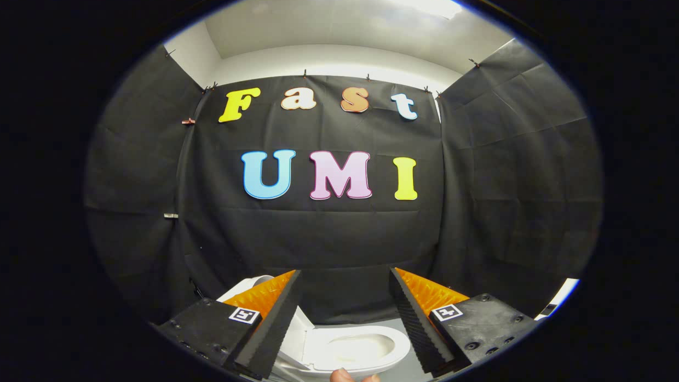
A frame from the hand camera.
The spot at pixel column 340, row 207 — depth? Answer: 98 cm or so.
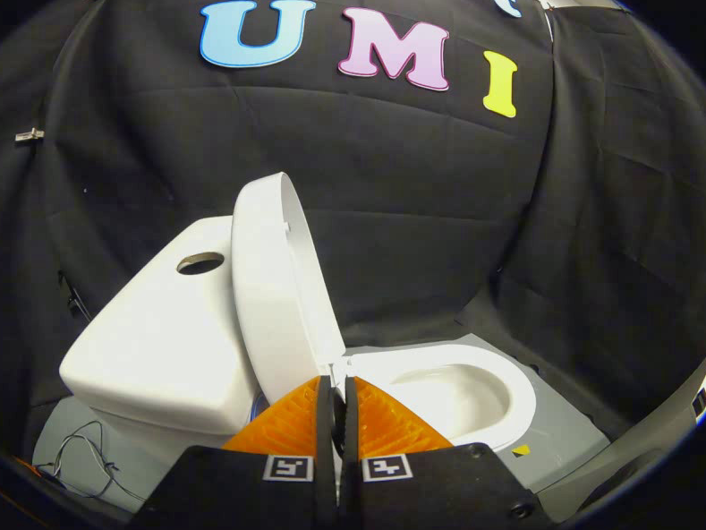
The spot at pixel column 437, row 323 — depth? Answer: 125 cm or so.
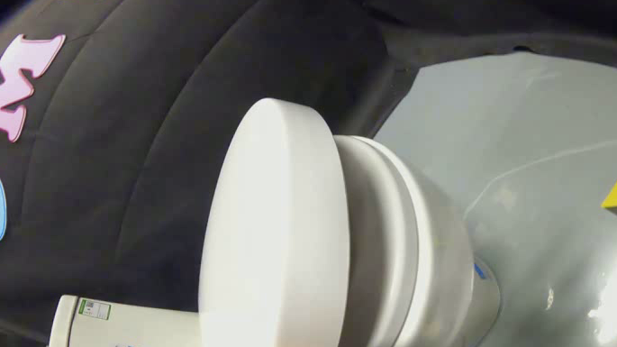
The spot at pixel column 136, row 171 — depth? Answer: 71 cm or so.
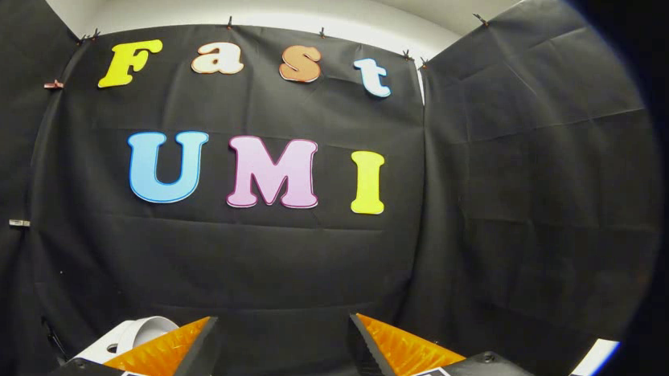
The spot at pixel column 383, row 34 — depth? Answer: 142 cm or so.
